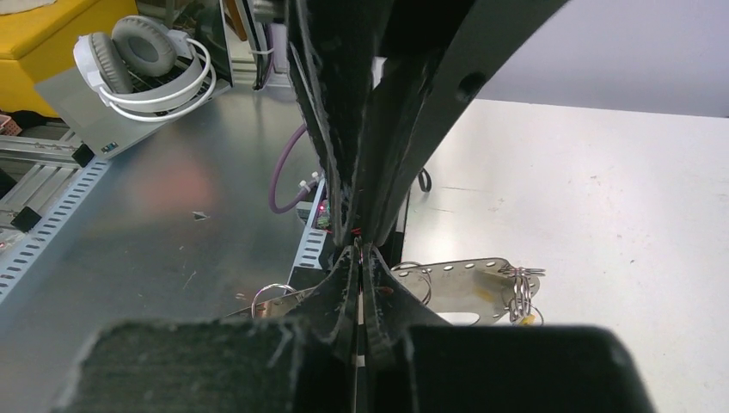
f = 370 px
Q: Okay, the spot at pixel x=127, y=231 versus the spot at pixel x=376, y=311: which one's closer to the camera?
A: The spot at pixel x=376, y=311.
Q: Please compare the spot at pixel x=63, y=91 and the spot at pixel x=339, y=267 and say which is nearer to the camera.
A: It looks like the spot at pixel x=339, y=267 is nearer.
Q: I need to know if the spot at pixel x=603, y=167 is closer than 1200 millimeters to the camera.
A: Yes.
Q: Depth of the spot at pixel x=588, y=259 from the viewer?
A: I'd estimate 438 millimeters.
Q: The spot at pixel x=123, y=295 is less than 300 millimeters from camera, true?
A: No.
